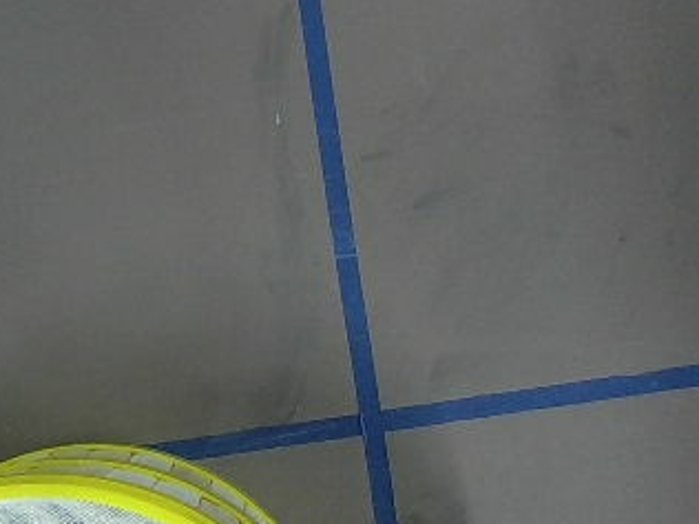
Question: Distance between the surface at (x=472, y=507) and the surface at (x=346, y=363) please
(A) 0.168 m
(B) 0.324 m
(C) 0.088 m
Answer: C

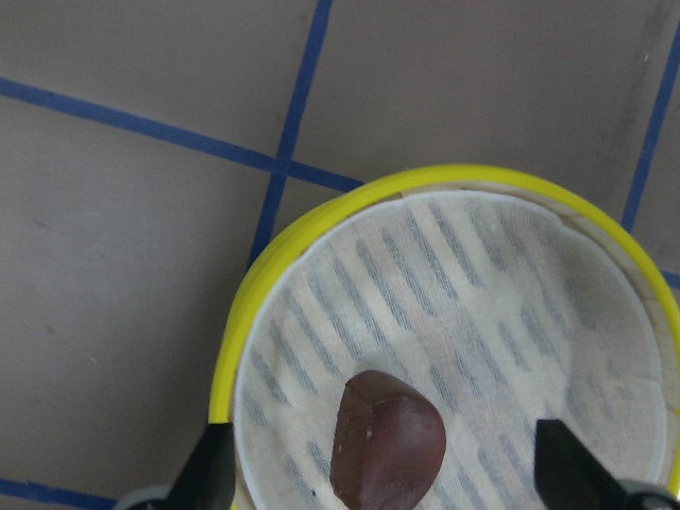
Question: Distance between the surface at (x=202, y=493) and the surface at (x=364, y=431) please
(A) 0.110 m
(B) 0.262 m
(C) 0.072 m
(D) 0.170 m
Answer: A

